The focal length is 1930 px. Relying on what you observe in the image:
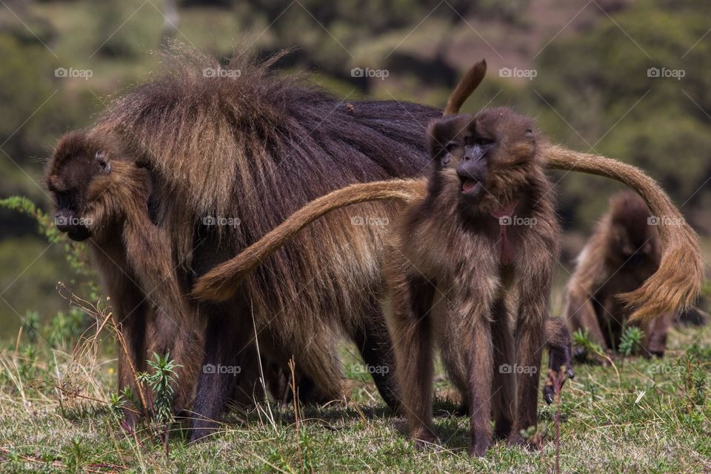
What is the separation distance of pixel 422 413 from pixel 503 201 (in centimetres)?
127

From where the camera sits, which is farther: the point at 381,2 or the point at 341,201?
the point at 381,2

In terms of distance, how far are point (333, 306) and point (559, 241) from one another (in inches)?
82.0

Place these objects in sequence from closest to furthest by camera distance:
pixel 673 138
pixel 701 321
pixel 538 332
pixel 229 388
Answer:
pixel 538 332, pixel 229 388, pixel 701 321, pixel 673 138

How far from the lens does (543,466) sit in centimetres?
781

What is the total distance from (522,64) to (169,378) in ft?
216

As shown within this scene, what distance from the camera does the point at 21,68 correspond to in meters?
60.2

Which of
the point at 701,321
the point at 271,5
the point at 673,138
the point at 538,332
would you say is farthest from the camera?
the point at 271,5

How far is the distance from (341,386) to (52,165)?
2342 mm

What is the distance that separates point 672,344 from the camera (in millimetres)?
15227

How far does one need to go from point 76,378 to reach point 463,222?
381 cm

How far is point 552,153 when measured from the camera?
899 cm

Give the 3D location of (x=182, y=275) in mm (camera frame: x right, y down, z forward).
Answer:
(-901, 199, 10047)

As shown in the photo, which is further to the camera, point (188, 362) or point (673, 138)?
point (673, 138)

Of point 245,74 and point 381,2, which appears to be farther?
point 381,2

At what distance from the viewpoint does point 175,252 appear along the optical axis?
9.96 meters

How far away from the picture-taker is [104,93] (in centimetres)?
1184

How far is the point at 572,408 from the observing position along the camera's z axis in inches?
398

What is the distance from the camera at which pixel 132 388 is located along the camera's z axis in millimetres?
10766

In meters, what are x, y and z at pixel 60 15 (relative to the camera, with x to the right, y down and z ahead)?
(-11.60, -8.69, 75.75)

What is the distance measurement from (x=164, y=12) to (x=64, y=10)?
23.6 feet

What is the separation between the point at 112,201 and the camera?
1042cm

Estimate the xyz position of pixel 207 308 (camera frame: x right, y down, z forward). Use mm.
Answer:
(-771, 371, 10016)
